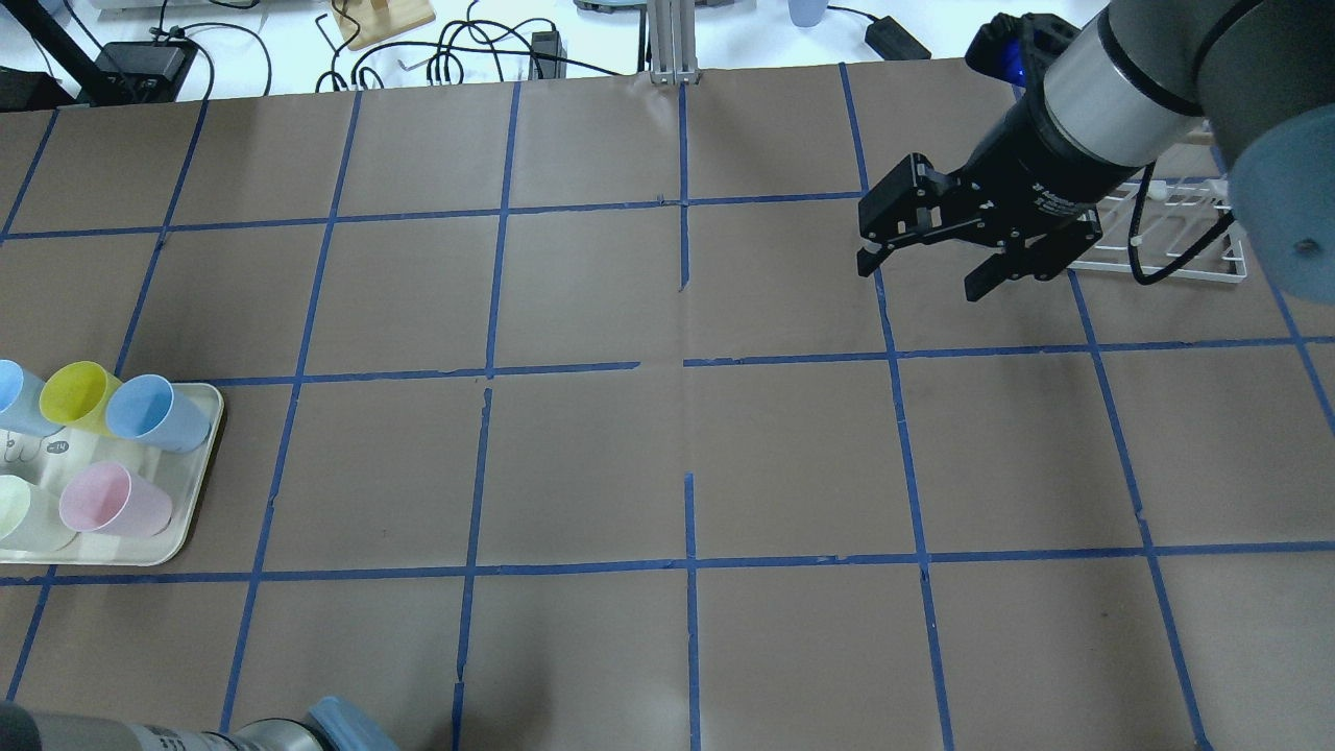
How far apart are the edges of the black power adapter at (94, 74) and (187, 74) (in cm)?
14.1
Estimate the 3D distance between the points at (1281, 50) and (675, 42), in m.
0.84
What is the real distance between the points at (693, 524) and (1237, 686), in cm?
55.8
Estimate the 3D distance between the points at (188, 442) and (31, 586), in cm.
21.7
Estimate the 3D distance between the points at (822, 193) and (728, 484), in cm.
42.3
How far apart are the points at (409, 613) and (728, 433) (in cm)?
39.8
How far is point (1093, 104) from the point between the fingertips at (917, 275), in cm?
19.6
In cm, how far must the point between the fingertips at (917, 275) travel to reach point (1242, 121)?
27.4
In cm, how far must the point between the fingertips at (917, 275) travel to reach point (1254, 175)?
28.0
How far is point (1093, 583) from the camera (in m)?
0.76
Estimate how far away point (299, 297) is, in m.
0.95
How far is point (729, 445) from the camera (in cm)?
83.6
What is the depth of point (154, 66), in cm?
122.3
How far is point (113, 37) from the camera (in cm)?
128.9
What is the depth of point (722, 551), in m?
0.79
